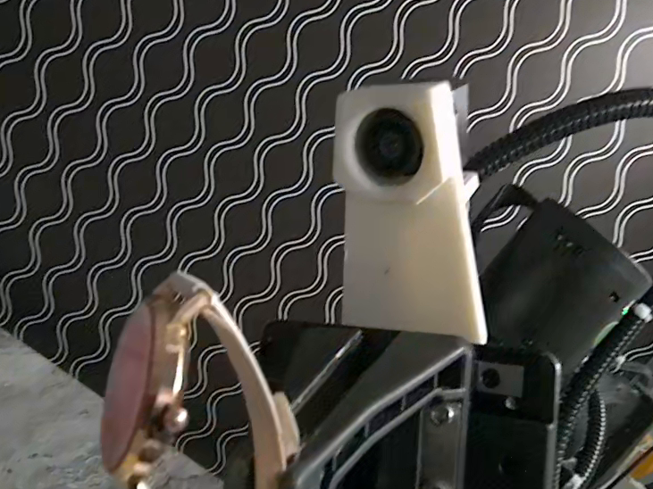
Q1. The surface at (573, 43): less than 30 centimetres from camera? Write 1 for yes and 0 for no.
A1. 0

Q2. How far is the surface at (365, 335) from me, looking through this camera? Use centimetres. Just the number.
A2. 17.7

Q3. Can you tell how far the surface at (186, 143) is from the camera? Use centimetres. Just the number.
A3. 70.9

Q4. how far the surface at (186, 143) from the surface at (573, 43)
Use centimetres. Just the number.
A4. 44.1

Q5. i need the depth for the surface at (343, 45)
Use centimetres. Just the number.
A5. 67.7

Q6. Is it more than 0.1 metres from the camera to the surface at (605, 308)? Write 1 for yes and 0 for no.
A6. 1

